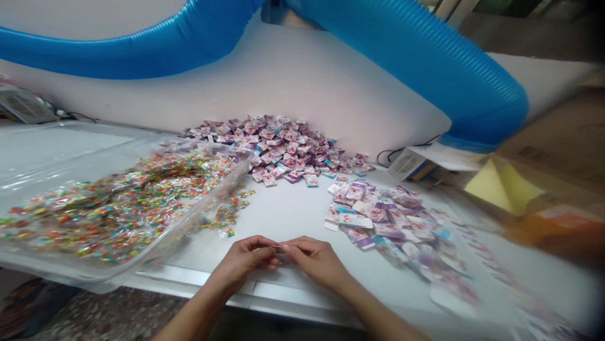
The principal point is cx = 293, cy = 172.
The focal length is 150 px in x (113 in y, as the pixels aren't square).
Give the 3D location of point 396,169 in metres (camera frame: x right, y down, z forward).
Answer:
(0.499, -0.019, 0.729)

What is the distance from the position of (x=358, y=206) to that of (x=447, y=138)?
0.449m

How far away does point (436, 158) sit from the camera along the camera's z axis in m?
0.527

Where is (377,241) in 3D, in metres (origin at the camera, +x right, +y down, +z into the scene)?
(0.208, 0.227, 0.373)

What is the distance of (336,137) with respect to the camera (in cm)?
75.8

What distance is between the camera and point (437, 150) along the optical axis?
0.542 meters

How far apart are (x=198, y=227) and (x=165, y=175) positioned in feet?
0.812

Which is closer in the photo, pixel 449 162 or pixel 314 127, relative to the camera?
pixel 449 162

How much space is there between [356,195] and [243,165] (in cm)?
37.0

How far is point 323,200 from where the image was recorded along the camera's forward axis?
502 millimetres

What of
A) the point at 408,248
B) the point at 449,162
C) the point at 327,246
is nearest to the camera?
the point at 327,246

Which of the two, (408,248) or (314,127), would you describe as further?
(314,127)

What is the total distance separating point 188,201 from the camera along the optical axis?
0.429 m

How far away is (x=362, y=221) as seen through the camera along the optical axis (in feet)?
1.284

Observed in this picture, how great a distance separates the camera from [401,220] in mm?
404

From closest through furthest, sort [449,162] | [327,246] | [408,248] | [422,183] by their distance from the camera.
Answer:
1. [327,246]
2. [408,248]
3. [449,162]
4. [422,183]

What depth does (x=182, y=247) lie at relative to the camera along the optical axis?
323mm

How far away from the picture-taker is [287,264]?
1.003 ft

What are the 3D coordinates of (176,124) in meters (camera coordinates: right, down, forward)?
(-0.644, -0.345, 0.823)

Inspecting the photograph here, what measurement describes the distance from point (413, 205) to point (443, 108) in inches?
16.45

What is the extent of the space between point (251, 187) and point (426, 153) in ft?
2.177

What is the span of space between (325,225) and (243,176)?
0.343 m
